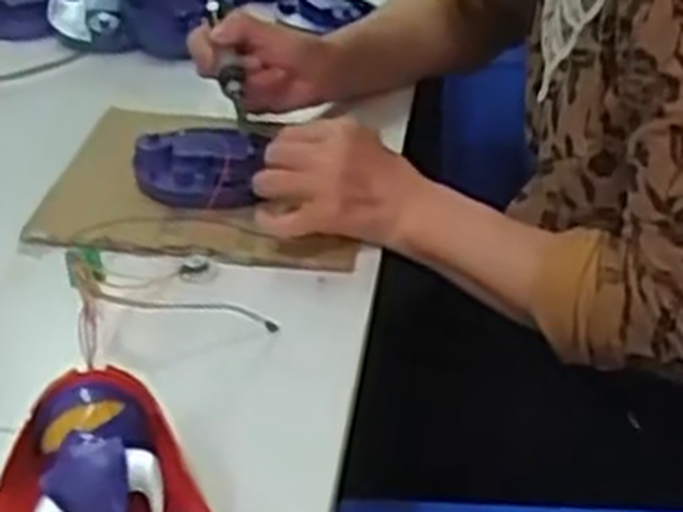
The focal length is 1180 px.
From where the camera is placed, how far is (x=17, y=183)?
36.35 inches

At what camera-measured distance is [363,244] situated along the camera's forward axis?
78.6cm

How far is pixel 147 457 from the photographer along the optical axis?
1.758 ft

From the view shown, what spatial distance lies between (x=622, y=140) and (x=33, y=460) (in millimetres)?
409

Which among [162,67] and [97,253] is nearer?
[97,253]

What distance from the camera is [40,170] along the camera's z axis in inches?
36.99

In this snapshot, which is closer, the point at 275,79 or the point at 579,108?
the point at 579,108

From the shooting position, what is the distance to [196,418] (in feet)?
2.354

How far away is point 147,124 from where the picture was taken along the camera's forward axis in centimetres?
96.4

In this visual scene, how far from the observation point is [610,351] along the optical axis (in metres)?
0.728

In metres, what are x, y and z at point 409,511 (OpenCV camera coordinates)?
(0.045, 0.170, 0.785)

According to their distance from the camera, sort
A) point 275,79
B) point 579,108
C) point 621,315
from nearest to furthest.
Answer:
point 621,315
point 579,108
point 275,79

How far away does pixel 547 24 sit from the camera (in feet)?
2.772

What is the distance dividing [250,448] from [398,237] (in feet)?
0.554

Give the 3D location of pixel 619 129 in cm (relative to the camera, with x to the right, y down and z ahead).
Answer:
(17.5, -7.9, 74.3)

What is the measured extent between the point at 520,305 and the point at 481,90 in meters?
0.393

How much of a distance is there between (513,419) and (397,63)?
337 millimetres

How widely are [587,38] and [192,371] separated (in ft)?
1.120

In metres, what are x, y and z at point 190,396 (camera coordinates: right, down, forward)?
(-0.091, 0.085, 0.713)

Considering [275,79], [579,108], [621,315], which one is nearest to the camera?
[621,315]

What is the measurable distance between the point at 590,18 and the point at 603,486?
34.3 cm

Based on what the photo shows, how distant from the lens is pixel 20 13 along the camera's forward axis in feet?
3.649

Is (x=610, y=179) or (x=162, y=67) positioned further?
(x=162, y=67)
